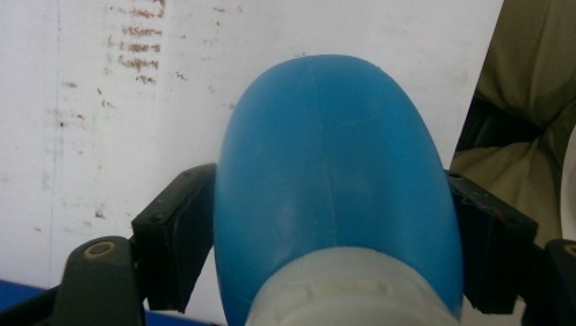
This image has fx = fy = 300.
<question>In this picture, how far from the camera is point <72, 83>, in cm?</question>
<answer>Its depth is about 21.9 centimeters.</answer>
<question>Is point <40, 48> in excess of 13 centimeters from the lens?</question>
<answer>Yes.</answer>
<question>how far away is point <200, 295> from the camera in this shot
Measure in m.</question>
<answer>It's roughly 0.246 meters from the lens.</answer>
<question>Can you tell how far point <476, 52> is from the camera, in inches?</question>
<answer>That's 7.8 inches.</answer>
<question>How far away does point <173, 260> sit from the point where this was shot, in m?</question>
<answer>That's 0.072 meters.</answer>
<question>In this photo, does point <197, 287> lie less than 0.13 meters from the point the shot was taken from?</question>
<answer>No.</answer>
